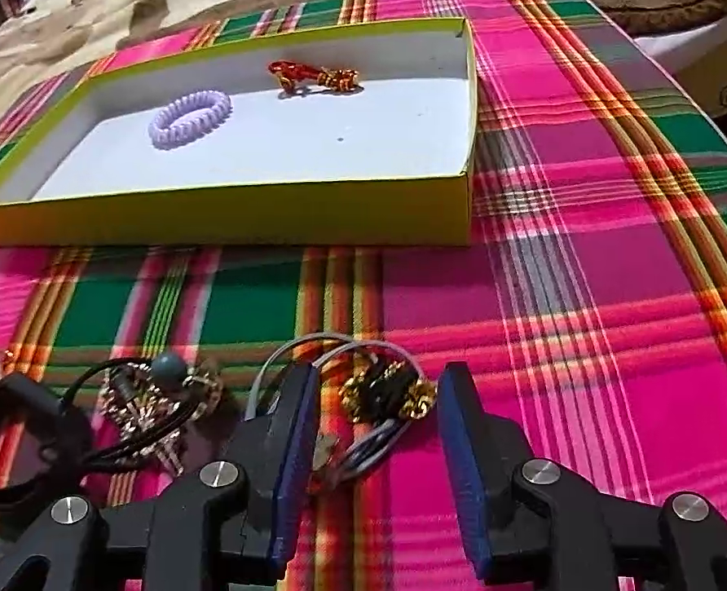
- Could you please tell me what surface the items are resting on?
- They are resting on a brightly coloured plaid cloth.
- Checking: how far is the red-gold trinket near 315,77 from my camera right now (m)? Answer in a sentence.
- The red-gold trinket near 315,77 sits 0.276 m from the camera.
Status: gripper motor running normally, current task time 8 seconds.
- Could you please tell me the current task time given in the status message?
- The current task time is 8 seconds.
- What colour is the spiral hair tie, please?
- Light purple
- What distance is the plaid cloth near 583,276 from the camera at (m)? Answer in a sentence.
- Looking through the camera, the plaid cloth near 583,276 is about 0.166 m away.
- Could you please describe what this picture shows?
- A two-fingered gripper is held over a tangle of cords and trinkets, with a shallow open box holding a coiled band and a small knotted item behind it.
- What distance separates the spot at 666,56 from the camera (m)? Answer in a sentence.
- The spot at 666,56 is at a depth of 0.507 m.
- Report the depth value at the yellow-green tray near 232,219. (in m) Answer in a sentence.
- In this image, the depth of the yellow-green tray near 232,219 is roughly 0.192 m.
